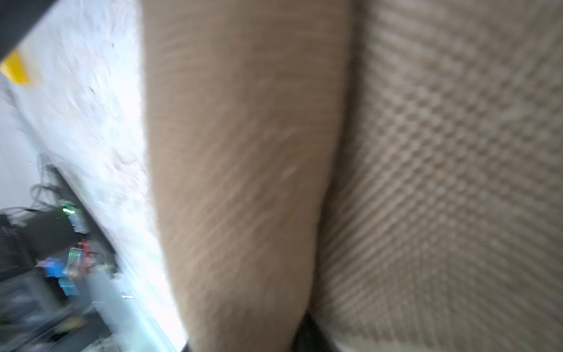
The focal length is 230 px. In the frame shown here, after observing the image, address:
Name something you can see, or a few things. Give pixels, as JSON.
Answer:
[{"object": "roll", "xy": [238, 146]}]

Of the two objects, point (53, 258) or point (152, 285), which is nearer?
point (152, 285)

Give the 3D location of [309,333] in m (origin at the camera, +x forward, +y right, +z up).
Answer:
(0.076, 0.009, -0.047)

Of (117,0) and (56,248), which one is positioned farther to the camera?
(56,248)

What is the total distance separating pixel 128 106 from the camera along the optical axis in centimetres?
14.8

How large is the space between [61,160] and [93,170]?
0.548ft

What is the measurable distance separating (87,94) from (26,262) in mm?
260

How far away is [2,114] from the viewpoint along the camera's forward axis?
44.6cm

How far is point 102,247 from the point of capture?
0.305 metres

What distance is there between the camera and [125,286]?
35.9 cm

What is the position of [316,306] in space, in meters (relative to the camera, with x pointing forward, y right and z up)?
(0.085, 0.012, -0.044)

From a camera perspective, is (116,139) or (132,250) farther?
(132,250)

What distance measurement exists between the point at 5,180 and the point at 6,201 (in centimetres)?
5.9

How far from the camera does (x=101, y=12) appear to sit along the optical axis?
0.130 metres

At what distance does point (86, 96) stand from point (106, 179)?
81mm

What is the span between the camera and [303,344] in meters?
0.075

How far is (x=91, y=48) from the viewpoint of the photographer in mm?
152

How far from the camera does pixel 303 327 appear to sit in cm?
7.8
